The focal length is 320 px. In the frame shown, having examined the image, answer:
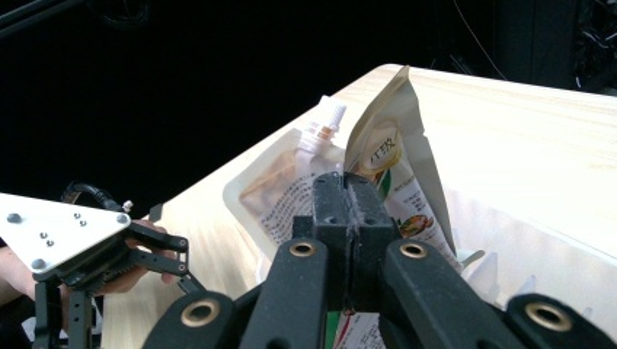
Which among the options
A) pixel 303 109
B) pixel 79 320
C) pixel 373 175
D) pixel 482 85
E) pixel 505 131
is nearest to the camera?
pixel 373 175

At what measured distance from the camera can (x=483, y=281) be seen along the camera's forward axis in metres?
0.207

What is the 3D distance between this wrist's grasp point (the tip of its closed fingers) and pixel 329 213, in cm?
2.7

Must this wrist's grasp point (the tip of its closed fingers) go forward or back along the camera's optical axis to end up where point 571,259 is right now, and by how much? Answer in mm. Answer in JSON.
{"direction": "forward", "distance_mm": 46}

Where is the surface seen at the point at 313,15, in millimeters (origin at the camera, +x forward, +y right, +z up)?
(1088, 19, 550)

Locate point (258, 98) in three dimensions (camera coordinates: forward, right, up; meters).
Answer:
(1.120, -0.176, 0.270)

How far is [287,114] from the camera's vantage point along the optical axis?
1.197 metres

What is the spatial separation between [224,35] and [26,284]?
2.877 ft

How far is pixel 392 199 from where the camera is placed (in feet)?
0.456

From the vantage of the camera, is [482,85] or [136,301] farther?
[482,85]

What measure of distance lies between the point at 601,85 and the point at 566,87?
0.199 metres

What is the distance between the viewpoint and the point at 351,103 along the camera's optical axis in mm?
553

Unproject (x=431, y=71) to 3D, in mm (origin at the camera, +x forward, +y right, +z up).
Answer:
(534, 209, 174)

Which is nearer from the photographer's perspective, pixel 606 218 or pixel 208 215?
pixel 606 218

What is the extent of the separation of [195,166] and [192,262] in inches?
30.58

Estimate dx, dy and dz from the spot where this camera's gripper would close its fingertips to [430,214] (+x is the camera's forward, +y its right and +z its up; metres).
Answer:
(0.035, 0.048, -0.012)

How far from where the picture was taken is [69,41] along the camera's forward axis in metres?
0.814

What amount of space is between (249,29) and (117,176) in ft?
2.083

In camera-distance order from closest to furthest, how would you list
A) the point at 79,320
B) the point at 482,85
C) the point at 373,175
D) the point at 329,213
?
the point at 329,213
the point at 373,175
the point at 79,320
the point at 482,85

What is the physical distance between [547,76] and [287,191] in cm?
135.4

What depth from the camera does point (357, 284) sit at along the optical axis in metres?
0.080

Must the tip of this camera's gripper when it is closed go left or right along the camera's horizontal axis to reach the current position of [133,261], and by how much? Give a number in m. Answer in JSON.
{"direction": "left", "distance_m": 0.157}

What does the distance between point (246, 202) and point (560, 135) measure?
1.112 feet

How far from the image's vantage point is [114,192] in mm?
1026

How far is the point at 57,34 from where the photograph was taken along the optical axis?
79.7cm

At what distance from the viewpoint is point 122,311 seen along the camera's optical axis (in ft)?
1.222

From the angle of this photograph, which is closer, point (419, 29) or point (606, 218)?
point (606, 218)
